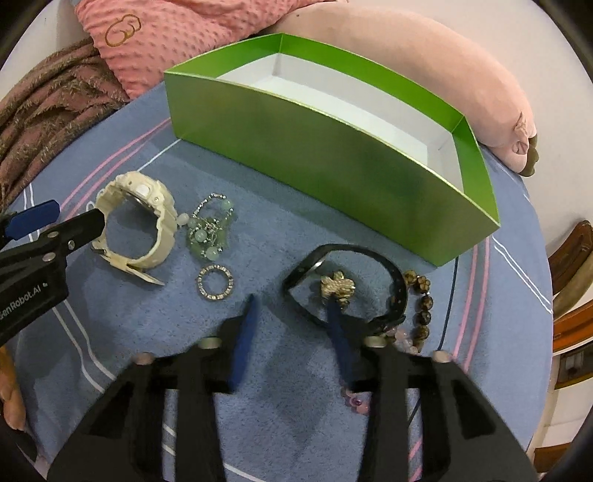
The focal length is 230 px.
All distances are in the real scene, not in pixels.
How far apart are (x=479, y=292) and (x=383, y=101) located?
0.259 m

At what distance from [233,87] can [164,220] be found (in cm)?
9.4

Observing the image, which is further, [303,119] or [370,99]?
[370,99]

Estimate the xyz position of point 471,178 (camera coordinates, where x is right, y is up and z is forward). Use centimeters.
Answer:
(17.0, 6.1, 16.2)

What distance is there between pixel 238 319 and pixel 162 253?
0.221 feet

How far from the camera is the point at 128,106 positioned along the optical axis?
0.192 meters

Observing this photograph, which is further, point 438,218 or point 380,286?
point 380,286

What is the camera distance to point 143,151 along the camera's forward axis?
17.1 cm

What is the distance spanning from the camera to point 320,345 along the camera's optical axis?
0.127m

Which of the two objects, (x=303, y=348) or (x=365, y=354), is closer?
(x=365, y=354)

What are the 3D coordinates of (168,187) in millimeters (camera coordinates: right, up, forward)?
(-98, 43, 158)

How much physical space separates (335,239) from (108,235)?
0.171 m

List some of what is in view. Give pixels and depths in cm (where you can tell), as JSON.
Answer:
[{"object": "open green box", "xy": [315, 156], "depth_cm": 14.2}, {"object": "black watch", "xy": [371, 254], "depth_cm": 15.9}, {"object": "green bead bracelet", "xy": [209, 230]}, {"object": "rhinestone ring", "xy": [215, 284]}]

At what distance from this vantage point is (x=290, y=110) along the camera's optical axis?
0.393ft

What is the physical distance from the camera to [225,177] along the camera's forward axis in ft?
0.564

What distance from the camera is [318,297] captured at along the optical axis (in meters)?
0.141

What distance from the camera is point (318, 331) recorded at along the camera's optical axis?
13.1 cm

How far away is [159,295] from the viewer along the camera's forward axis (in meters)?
0.122
